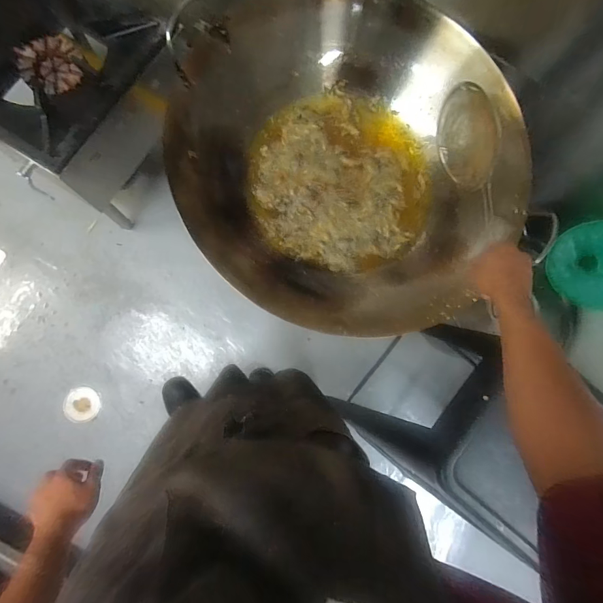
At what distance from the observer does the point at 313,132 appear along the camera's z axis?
33.49 inches

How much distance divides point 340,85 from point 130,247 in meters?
0.928

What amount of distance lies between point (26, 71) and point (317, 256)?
91.2 cm

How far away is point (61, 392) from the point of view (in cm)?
131.5

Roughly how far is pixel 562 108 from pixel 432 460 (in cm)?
149.7

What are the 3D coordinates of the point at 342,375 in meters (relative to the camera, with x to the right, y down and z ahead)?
(0.133, 0.237, 1.231)

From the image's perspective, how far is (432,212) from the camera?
867 millimetres

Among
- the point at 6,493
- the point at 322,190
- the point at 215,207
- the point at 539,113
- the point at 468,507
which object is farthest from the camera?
the point at 539,113

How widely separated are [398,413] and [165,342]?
2.929ft

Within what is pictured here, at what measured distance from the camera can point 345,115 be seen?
0.870m

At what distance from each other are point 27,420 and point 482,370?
1.437 metres

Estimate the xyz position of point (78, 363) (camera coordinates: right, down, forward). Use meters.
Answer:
(-0.789, 0.216, 1.326)

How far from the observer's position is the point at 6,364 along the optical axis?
1.297 m

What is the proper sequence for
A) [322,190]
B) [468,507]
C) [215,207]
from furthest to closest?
[322,190] → [215,207] → [468,507]

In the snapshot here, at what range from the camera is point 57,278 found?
1328mm

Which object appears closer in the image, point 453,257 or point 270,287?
point 270,287

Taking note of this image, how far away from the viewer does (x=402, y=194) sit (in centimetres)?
86.2

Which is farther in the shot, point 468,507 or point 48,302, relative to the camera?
point 48,302

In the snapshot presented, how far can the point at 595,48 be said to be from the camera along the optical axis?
128.1cm

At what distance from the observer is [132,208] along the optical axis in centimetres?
133.0

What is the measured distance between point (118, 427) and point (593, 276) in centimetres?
162.3

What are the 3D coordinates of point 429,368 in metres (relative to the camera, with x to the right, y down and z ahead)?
(0.459, 0.237, 1.352)
